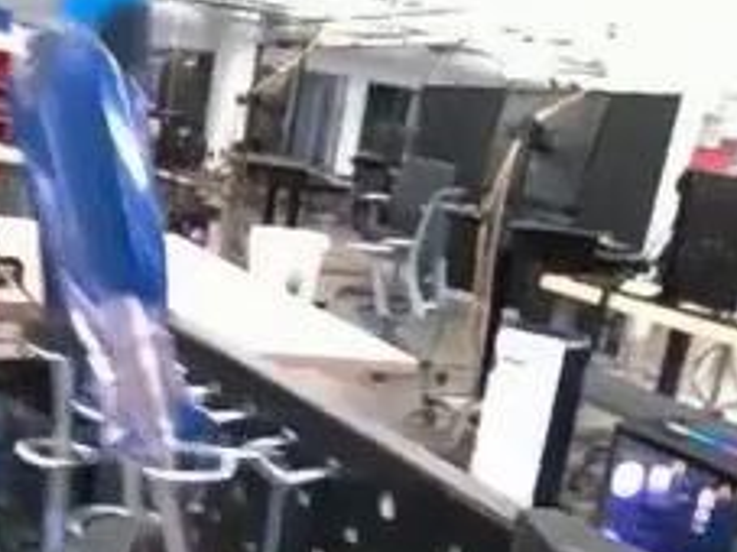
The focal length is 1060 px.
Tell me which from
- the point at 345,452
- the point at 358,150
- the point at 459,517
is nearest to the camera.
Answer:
the point at 459,517

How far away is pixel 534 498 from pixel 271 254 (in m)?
3.239

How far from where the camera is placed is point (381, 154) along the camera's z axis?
5.198m

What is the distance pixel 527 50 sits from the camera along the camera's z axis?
5.144 meters

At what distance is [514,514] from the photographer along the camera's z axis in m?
0.217

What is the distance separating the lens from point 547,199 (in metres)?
4.111

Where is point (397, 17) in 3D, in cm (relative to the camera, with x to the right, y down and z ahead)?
(11.1, -122.1, 525.3)

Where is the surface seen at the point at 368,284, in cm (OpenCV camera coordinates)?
(-1.9, 4.6, 499.4)

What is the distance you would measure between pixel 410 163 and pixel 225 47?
1118 millimetres

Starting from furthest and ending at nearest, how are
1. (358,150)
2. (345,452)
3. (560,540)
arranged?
(358,150) > (345,452) > (560,540)

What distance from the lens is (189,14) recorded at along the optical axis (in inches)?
205.94

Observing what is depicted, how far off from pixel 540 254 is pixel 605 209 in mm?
276

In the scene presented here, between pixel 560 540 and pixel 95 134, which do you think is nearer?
pixel 560 540

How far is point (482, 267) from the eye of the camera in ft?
13.680

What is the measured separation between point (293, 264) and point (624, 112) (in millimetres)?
1656

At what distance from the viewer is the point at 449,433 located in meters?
4.069

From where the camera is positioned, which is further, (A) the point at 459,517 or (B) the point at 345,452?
(B) the point at 345,452

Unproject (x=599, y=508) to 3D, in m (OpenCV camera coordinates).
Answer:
(0.651, 0.673, 3.086)

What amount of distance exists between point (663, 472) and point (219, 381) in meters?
2.790

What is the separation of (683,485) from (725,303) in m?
0.610

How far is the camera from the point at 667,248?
337.2 centimetres

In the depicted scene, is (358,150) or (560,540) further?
(358,150)

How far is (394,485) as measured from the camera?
24.8cm
